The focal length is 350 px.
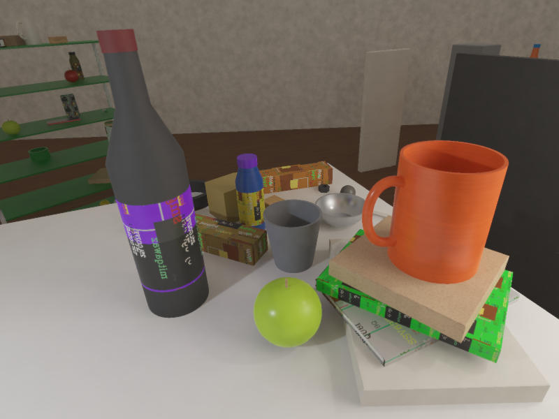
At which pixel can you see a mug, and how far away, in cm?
(439, 209), 30.2 cm

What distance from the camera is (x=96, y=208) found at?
0.667 m

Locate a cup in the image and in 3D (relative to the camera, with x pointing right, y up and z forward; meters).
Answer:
[293,240], at (0.017, -0.039, 0.434)

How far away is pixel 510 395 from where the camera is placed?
0.297m

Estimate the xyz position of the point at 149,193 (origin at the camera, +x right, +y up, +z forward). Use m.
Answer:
(-0.124, 0.015, 0.332)

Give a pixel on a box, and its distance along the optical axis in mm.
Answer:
(296, 177), 689 mm

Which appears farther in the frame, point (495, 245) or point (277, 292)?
point (495, 245)

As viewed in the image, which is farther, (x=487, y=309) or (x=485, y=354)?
(x=487, y=309)

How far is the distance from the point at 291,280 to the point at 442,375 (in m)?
0.159

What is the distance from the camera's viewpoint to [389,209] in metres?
0.614

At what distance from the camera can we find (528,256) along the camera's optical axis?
0.770 m

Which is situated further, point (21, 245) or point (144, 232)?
point (21, 245)

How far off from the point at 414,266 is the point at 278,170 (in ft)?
1.346

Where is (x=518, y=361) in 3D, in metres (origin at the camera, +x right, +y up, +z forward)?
(0.215, -0.136, 0.311)

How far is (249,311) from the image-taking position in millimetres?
412

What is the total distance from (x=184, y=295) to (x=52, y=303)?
0.184 m

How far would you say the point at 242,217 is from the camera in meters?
0.554

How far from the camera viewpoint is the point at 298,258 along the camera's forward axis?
455 millimetres

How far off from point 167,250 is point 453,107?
0.814 meters

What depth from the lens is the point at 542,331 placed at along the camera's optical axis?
368mm

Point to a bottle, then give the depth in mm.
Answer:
[151,187], 330 mm
